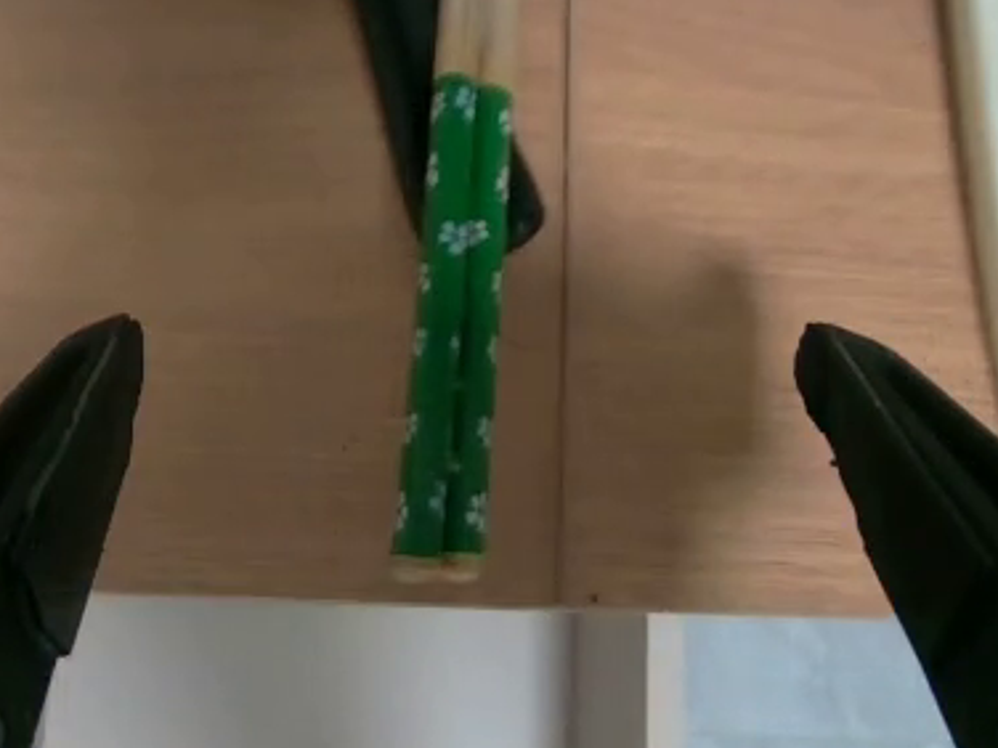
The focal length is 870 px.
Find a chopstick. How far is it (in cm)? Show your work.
Position in the image: (449, 399)
Opposite edges: (425, 233), (502, 238)
Span in the image = √((502 − 425)² + (238 − 233)²) = 77 px
Physical span ≈ 1.3 cm
Depth = focal length × physical span / span in the image = 870 × 1.3 / 77 = 14.7 cm
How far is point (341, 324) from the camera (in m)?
0.153
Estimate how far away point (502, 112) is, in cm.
15.6
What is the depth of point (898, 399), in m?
0.115
